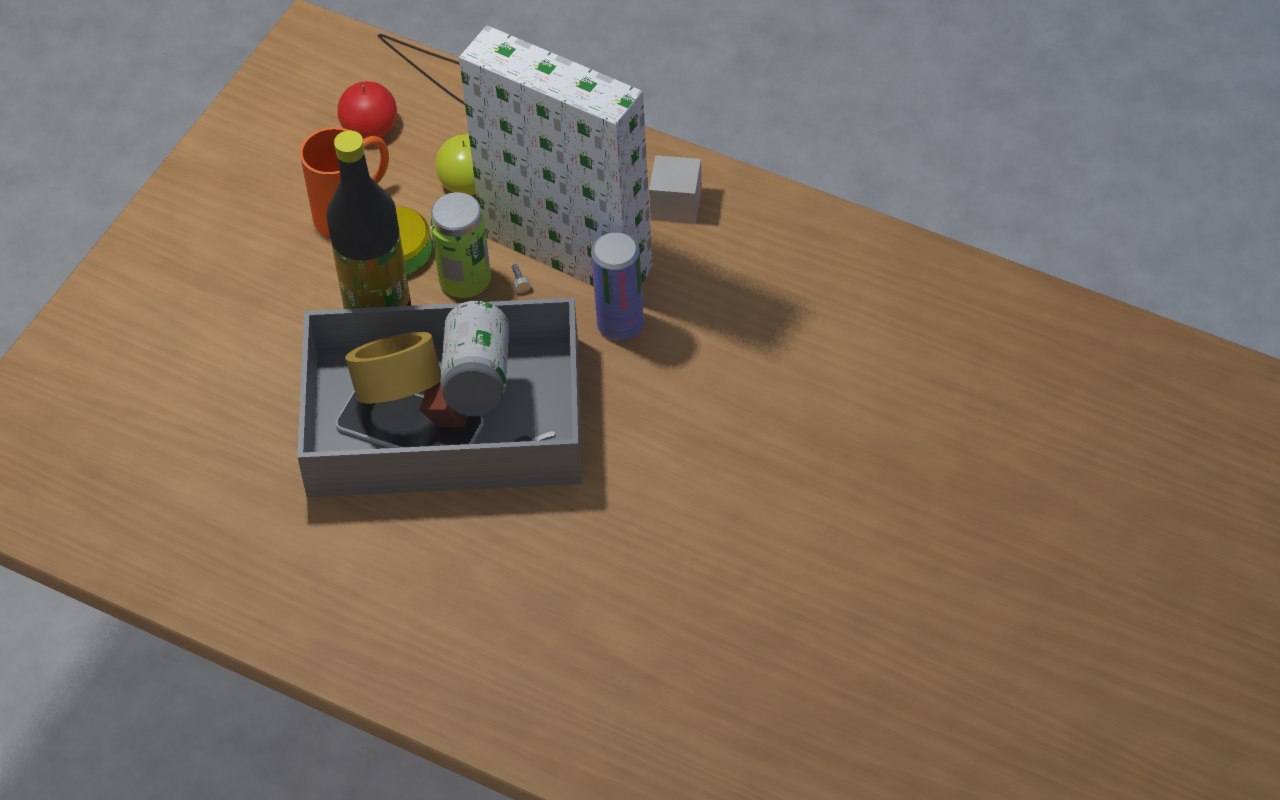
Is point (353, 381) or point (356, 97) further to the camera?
point (356, 97)

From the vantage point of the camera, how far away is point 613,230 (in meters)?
3.193

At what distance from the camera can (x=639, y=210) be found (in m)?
3.201

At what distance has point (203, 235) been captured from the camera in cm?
336.7

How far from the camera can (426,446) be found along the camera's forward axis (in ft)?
10.100

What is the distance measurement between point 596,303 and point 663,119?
1464 millimetres

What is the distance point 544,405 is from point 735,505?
25.0 cm

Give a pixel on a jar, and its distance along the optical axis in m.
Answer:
[460, 245], 3.214 m

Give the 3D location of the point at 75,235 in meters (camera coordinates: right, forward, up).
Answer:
(-0.888, 4.537, 0.259)

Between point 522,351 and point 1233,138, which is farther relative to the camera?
point 1233,138

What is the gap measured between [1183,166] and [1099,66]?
0.806 feet

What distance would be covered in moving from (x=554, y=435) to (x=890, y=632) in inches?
17.35

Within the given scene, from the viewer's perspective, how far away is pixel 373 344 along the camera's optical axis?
10.450ft

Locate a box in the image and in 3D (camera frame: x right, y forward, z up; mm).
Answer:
(554,153), at (-93, 3146, 269)

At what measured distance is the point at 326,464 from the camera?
3089 mm

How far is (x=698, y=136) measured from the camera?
4613mm

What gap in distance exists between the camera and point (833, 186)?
4.539m

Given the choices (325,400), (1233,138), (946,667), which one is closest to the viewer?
(946,667)

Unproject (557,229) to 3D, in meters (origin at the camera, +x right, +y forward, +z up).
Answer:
(-0.093, 3.253, 0.192)
